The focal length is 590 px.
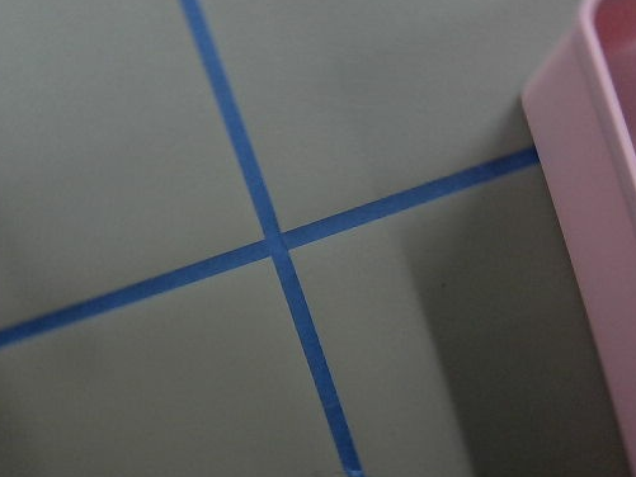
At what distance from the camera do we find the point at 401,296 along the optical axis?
319 millimetres

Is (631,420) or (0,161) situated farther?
(0,161)

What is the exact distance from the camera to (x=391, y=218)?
31.9 cm

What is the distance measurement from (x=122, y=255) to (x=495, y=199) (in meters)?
0.204

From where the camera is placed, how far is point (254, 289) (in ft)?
1.047

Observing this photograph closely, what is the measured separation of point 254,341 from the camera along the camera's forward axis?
31.9 centimetres

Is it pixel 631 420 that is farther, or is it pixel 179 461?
pixel 179 461

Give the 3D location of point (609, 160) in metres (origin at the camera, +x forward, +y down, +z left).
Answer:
(0.232, -0.030, -0.113)

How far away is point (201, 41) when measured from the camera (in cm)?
32.1

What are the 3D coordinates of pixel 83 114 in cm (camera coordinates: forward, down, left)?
(32.1, -6.7, 12.7)

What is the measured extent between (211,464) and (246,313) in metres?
0.085

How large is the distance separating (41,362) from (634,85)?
13.80 inches

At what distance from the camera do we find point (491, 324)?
318 millimetres

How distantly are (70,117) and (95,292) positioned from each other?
96 mm

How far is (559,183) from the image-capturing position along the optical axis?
0.974 feet

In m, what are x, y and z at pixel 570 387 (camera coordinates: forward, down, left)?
(0.317, 0.080, -0.136)

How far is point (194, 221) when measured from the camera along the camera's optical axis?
1.048ft

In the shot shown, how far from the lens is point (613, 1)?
0.237 meters

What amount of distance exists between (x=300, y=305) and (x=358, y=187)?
0.233ft

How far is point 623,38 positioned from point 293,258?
204 millimetres
